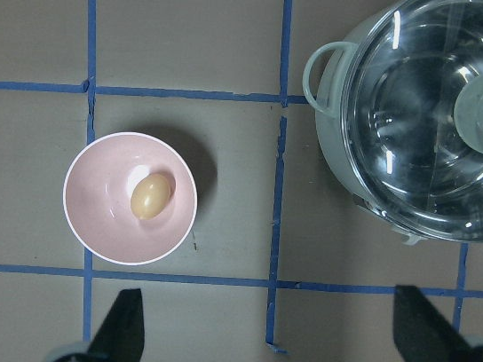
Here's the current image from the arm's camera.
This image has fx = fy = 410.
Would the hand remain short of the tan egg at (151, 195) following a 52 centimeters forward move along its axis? No
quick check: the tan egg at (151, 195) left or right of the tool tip Left
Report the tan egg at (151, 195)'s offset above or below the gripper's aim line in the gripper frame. Down: 3.3 centimeters
